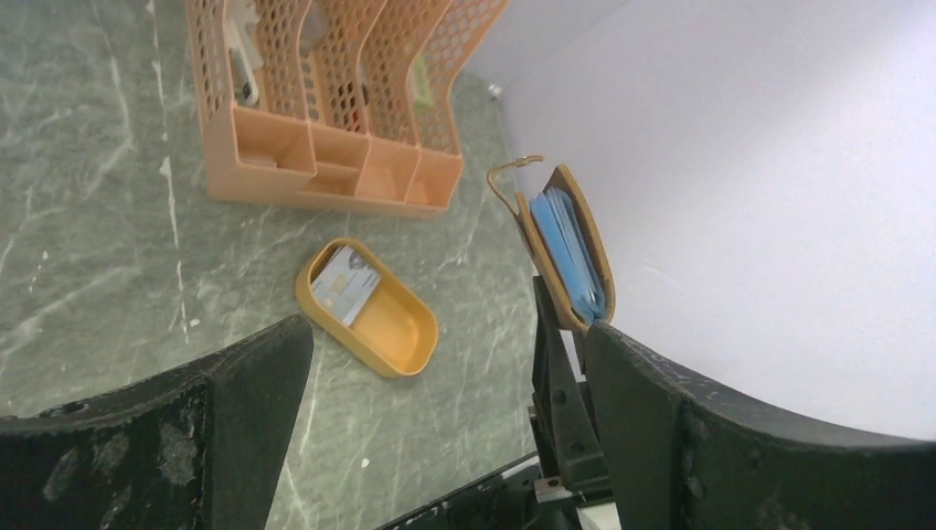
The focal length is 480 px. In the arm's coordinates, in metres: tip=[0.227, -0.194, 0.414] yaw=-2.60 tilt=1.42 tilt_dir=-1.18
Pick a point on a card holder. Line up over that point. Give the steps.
Card holder: at (573, 319)
Where the gripper would land: (122, 435)
Gap right in the image ≈ 0.082 m
Gap up in the image ≈ 0.025 m
Image right, in the arm's axes = (cos(yaw), sin(yaw)) = (cos(-2.60), sin(-2.60)) = (-0.857, -0.516)
Image up, in the arm's axes = (-sin(yaw), cos(yaw)) = (0.516, -0.857)
Move = gap right × image right + gap up × image up = 0.082 × (-0.857, -0.516) + 0.025 × (0.516, -0.857) = (-0.057, -0.064) m
Target = tip + move = (0.227, -0.194) + (-0.057, -0.064) = (0.170, -0.258) m
Length of the move = √((-0.057)² + (-0.064)²) = 0.086 m
Already lined up (within 0.02 m)? 0.086 ≥ 0.02, so no
